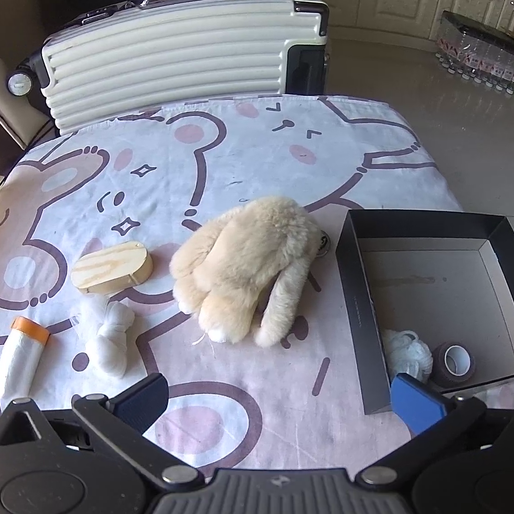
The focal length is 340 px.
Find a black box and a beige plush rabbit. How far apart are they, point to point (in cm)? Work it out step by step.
Black box: at (447, 276), depth ≈ 35.4 cm
Beige plush rabbit: at (221, 271), depth ≈ 27.7 cm
Difference across the image ≈ 24.0 cm
Depth difference = 35.4 − 27.7 = 7.7 cm
Distance = √(difference across the image² + depth difference²) = √(24.0² + 7.7²) = 25.2 cm
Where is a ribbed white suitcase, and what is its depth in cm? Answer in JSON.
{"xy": [123, 58], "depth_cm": 38.7}
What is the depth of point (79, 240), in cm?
36.5
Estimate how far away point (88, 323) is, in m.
0.286
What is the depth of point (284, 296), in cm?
28.8
